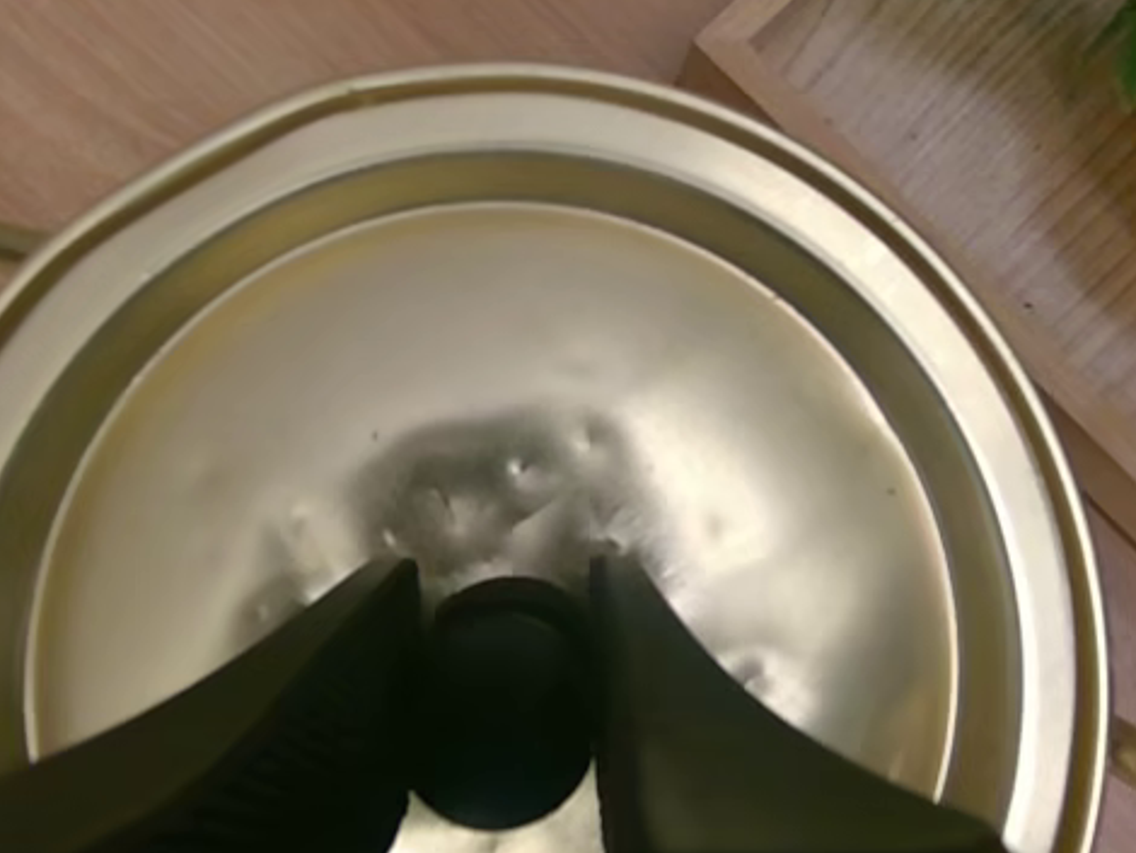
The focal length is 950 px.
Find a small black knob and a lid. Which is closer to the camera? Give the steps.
Small black knob: at (506, 730), depth ≈ 11.8 cm
Lid: at (545, 392), depth ≈ 14.3 cm
Depths: 11.8 < 14.3
Answer: small black knob
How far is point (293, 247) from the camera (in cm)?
13.9
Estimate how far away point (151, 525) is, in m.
0.14
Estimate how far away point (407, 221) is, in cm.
14.1
